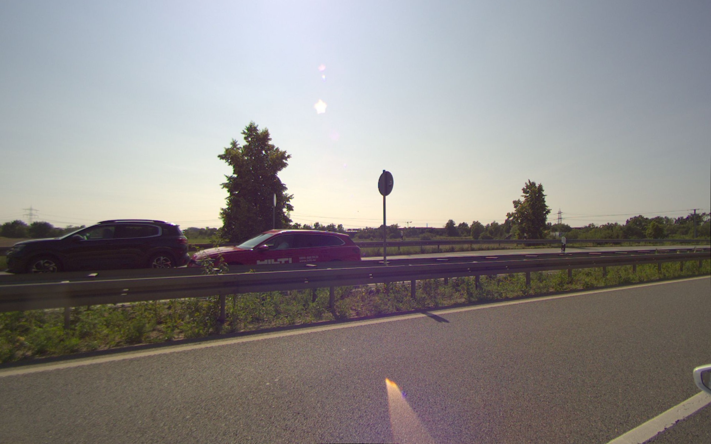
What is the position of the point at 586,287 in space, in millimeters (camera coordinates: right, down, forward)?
(5683, 1513, 9099)

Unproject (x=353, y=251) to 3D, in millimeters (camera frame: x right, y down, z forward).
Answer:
(-157, 752, 10785)

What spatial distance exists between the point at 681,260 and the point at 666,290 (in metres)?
8.76

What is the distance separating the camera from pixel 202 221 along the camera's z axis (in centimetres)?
1183

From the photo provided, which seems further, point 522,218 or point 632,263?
point 522,218

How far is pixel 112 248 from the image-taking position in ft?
34.7

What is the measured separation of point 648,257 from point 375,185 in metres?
10.8

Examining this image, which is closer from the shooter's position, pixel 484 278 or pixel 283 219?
pixel 484 278

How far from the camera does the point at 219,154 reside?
66.7 ft

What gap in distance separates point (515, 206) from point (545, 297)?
33244mm

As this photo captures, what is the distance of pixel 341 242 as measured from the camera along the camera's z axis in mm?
10882

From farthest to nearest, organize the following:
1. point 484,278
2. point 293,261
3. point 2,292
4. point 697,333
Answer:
point 484,278 → point 293,261 → point 697,333 → point 2,292

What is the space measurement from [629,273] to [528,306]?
7772 mm

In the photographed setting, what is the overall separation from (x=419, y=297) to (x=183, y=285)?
4.31m

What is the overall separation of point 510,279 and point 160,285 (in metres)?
9.05

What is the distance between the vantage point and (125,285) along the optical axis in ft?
16.4

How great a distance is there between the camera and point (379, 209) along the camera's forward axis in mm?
8973

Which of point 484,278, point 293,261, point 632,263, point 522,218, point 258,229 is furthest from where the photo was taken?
point 522,218

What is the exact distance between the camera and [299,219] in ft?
73.5

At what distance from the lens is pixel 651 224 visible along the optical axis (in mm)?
54580

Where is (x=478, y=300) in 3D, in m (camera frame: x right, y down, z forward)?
(2.42, 1.47, 7.34)

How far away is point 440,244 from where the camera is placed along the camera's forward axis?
995 inches

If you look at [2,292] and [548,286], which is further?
[548,286]
